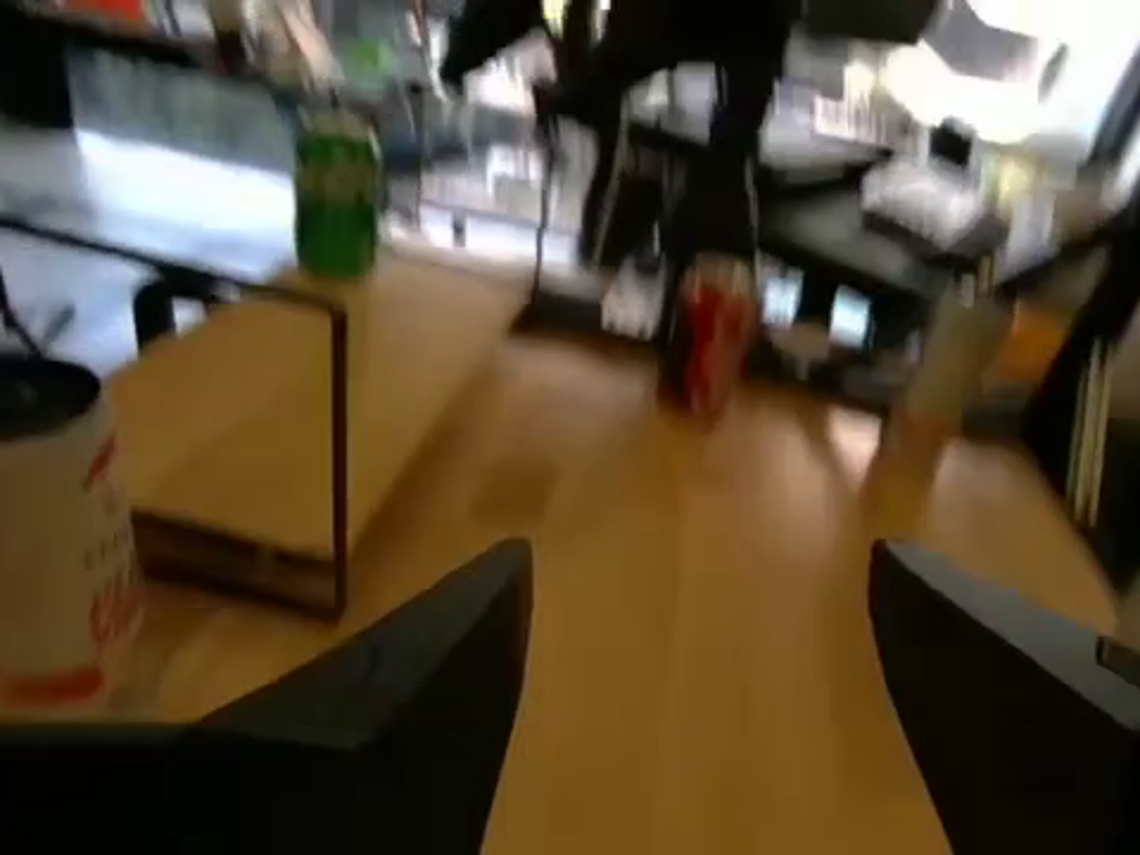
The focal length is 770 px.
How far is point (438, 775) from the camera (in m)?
0.069
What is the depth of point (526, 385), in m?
0.648
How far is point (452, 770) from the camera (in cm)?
7.3
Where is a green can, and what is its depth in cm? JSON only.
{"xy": [338, 181], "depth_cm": 59.4}
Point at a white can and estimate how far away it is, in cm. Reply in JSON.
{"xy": [10, 423], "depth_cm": 24.3}
